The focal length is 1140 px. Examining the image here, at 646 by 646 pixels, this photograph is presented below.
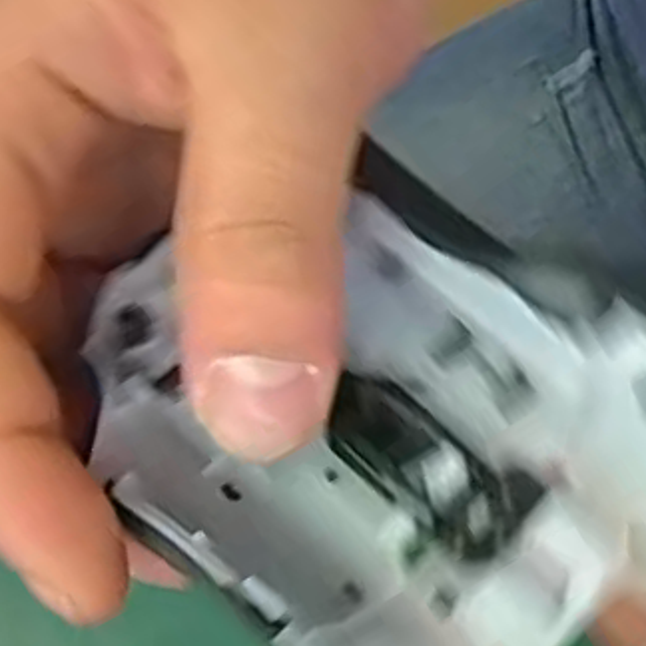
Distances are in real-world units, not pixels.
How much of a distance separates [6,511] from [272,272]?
5.0cm

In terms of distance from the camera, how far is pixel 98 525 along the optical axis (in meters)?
0.164

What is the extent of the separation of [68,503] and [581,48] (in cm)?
39.5

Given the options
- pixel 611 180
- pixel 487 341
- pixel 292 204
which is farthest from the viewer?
pixel 611 180

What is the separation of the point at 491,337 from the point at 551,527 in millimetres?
32

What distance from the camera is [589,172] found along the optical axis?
1.620ft

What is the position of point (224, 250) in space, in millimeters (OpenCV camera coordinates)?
(-14, -11, 168)

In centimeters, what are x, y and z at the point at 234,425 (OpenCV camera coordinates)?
(-1.3, 1.6, 17.3)

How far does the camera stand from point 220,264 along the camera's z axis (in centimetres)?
16.8

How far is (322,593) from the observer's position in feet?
0.615

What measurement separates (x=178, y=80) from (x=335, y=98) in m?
0.028

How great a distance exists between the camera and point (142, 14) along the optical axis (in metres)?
0.180

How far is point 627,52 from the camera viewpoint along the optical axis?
0.495 metres

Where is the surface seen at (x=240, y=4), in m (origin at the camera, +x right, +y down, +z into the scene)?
(-0.012, -0.047, 0.172)

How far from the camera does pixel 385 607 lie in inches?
7.28

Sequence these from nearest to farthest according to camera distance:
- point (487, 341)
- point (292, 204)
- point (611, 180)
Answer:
point (292, 204) → point (487, 341) → point (611, 180)

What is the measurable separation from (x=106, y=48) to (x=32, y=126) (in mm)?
17

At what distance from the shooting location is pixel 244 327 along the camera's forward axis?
170 mm

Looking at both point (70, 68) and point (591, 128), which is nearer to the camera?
point (70, 68)

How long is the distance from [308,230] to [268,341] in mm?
18

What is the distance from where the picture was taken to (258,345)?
17.1 centimetres

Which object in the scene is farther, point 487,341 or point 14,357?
point 487,341

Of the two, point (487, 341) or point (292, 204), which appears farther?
point (487, 341)
